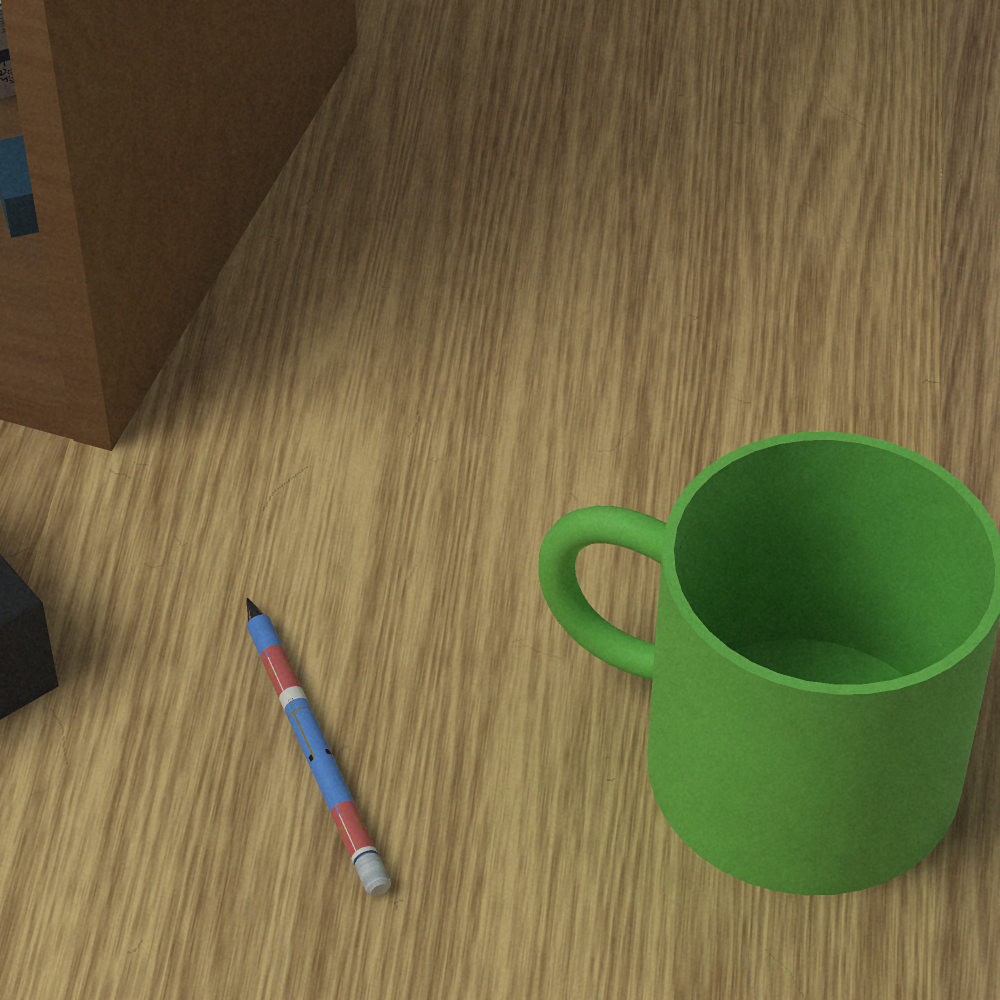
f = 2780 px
Prompt: What is the depth value of the mug at column 813, row 605?
a) 1571 mm
b) 380 mm
c) 772 mm
Response: c

Prompt: I want to know how far the pen at column 317, row 753 is from the camera.
a) 1579 mm
b) 754 mm
c) 360 mm
Response: b

Prompt: The mug at column 813, row 605 is how far from the pen at column 317, row 753?
a) 98 mm
b) 144 mm
c) 210 mm
d) 67 mm
Response: b

Prompt: What distance is the spot at pixel column 221, row 83 from the camera at?
a) 419 mm
b) 208 mm
c) 1705 mm
d) 845 mm
Response: d

Prompt: what is distance of the spot at pixel column 251, row 588 to the camera
a) 801 mm
b) 1501 mm
c) 2812 mm
d) 5268 mm
Response: a

Prompt: what is distance of the spot at pixel column 764, row 506 to the camera
a) 372 mm
b) 1465 mm
c) 738 mm
d) 2908 mm
Response: c

Prompt: Give me the range from the camera to the spot at pixel column 997, row 499.
a) 825 mm
b) 1280 mm
Response: a

Prompt: Can you tell how far the spot at pixel column 35, row 234 is from the camera?
a) 2920 mm
b) 881 mm
c) 1603 mm
Response: b

